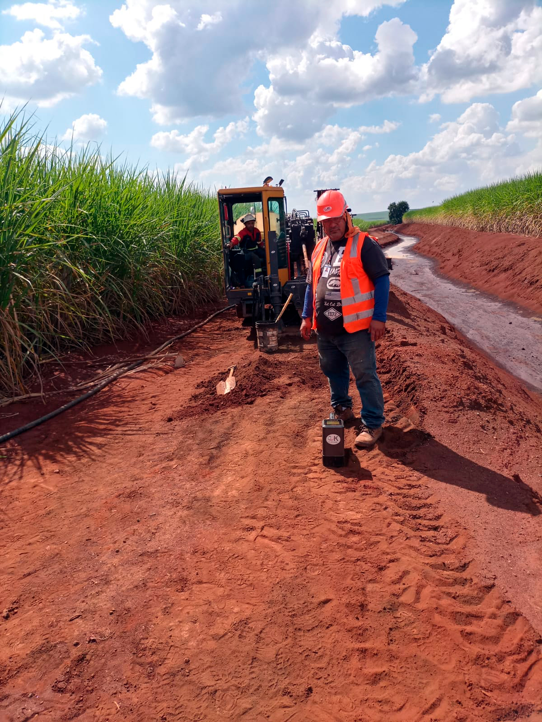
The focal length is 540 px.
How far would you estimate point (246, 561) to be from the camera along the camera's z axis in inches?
127

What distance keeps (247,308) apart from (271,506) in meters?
5.74

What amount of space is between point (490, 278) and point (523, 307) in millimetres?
3520

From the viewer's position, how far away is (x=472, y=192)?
1262 inches

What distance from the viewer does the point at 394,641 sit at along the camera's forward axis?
2646 millimetres

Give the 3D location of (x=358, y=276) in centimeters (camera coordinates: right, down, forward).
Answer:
(66, -63, 400)

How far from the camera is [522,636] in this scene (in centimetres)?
269

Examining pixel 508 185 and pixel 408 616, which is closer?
pixel 408 616

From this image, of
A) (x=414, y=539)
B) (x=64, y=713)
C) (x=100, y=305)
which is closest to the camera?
(x=64, y=713)

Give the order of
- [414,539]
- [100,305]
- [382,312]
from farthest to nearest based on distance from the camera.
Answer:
[100,305]
[382,312]
[414,539]

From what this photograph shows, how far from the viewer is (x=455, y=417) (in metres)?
4.88

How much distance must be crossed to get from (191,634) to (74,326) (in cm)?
563

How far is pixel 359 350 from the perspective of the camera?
13.7ft

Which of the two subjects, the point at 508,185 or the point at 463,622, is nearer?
the point at 463,622

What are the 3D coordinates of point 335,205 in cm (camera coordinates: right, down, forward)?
(47, -114, 393)

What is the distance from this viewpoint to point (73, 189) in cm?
737

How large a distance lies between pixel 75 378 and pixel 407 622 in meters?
5.27

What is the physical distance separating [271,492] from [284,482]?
6.6 inches

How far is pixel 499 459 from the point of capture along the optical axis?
4.34 m

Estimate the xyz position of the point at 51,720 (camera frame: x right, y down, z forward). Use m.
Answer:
(-0.96, 1.58, 2.35)

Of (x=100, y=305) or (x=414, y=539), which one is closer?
(x=414, y=539)

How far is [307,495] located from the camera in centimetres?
389

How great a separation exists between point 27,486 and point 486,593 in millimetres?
3523
